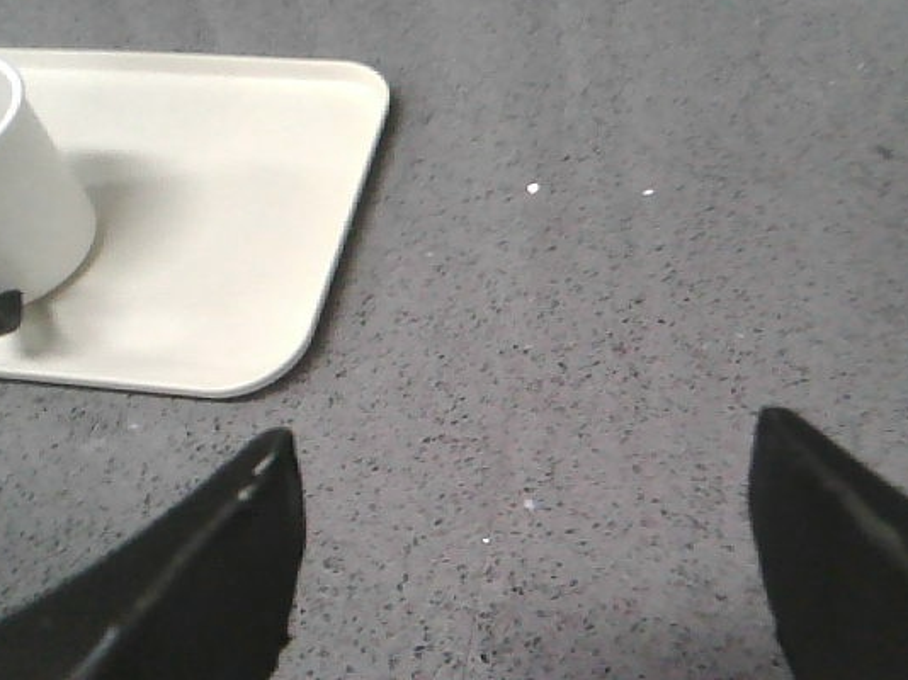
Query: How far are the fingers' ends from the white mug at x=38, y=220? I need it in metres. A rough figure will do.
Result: about 0.32 m
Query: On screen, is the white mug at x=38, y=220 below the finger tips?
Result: no
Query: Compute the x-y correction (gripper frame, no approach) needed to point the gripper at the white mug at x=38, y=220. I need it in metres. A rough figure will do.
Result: 0.21 m left / 0.04 m down
